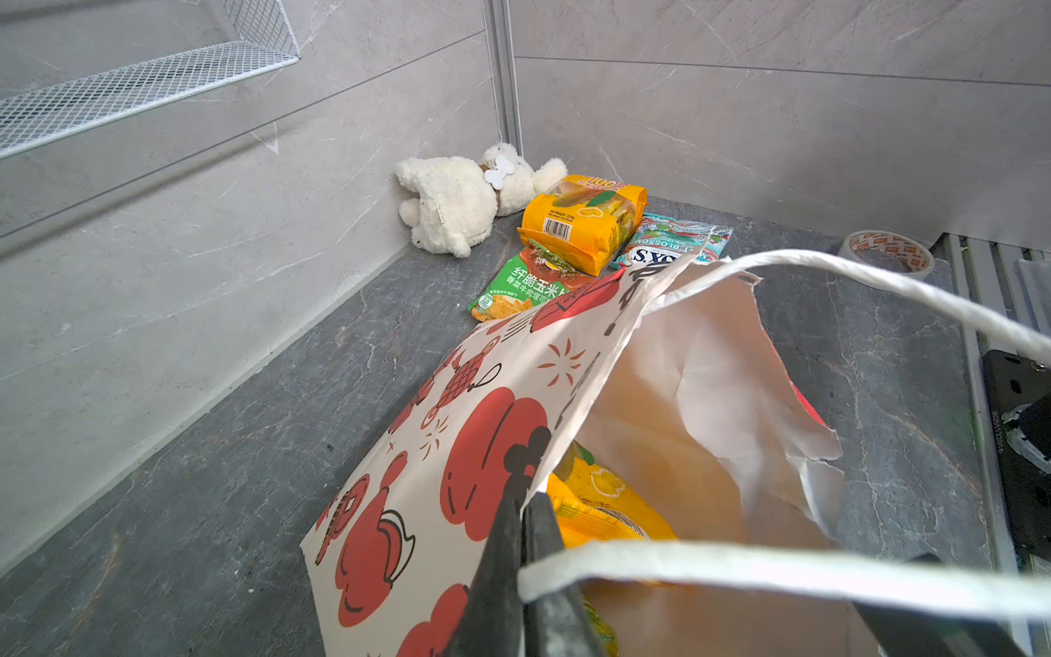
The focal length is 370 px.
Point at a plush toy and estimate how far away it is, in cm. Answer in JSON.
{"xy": [468, 192], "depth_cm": 55.7}
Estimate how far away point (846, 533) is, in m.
0.296
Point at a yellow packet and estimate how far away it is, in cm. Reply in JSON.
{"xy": [582, 220], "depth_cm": 51.3}
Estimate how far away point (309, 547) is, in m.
0.251
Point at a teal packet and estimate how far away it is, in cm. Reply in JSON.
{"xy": [665, 238], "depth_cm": 52.2}
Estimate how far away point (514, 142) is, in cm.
80.0
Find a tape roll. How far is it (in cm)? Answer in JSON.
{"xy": [884, 242], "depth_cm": 49.6}
